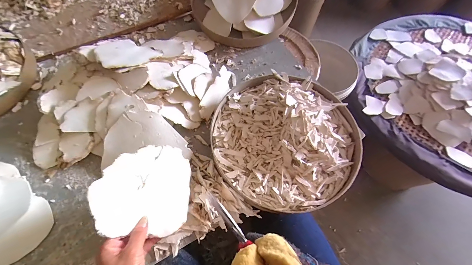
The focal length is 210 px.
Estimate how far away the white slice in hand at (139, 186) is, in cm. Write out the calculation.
Opposite edges: (87, 192), (190, 192)
Real size ≈ 17.0 cm
Size in the image = 190 - 87 = 103 px
Distance = focal length * real size / size in the image = 210 * 17.0 / 103 = 34.7 cm
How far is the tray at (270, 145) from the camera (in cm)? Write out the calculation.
Opposite edges: (209, 144), (361, 144)
Real size ≈ 31.7 cm
Size in the image = 361 - 209 = 152 px
Distance = focal length * real size / size in the image = 210 * 31.7 / 152 = 43.8 cm
